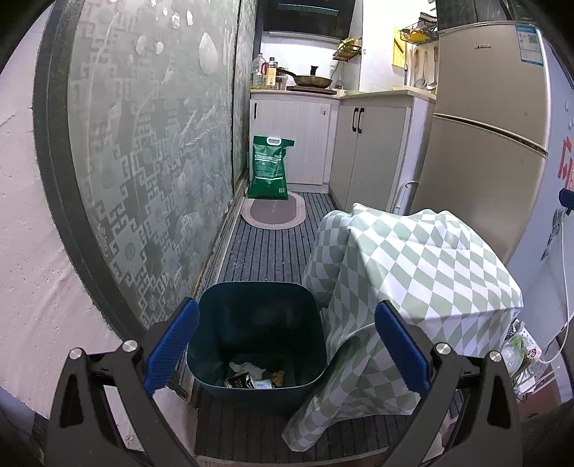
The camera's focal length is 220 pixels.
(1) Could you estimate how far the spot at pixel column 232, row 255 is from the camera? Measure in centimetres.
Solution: About 94.5 cm.
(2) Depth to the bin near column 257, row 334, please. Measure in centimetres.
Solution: Around 50.5 cm.
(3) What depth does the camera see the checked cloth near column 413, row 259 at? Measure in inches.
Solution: It's about 10.2 in away.
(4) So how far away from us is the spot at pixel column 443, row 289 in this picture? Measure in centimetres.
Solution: 20.5 cm or so.
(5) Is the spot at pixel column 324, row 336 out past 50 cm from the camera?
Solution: no
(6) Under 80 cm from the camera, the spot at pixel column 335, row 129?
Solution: no
